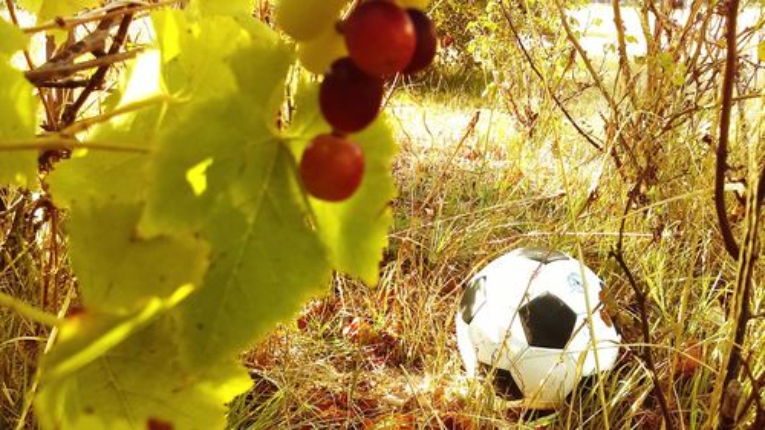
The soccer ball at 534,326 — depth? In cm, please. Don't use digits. one hundred seventy-five centimetres
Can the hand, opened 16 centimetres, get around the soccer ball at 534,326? no
